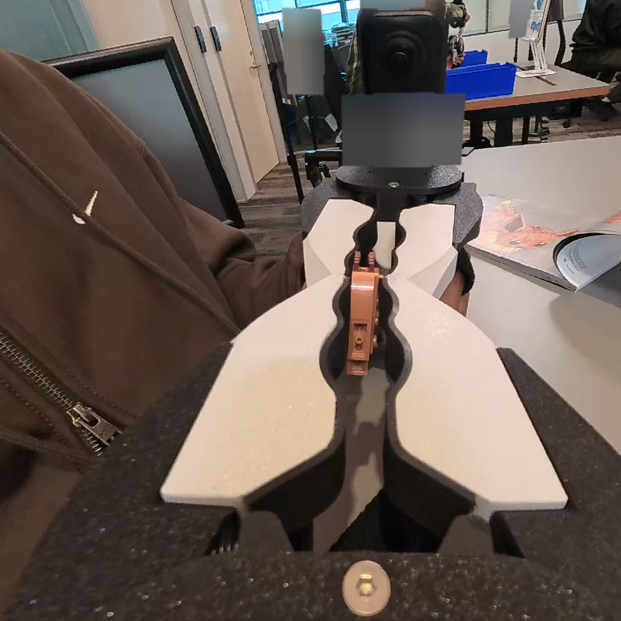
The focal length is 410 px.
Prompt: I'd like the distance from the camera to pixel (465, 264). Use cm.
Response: ~20.4 cm.

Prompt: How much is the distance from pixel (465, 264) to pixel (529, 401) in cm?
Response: ~14.0 cm.

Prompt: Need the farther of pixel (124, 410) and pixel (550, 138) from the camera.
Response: Pixel (550, 138).

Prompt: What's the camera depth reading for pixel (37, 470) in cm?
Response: ~22.0 cm.

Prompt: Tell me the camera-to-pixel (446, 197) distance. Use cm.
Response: ~20.3 cm.

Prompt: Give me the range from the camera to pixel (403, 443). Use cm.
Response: ~7.1 cm.

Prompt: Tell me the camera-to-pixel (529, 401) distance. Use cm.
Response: ~7.6 cm.

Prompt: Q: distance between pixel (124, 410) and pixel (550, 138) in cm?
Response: ~415.7 cm.

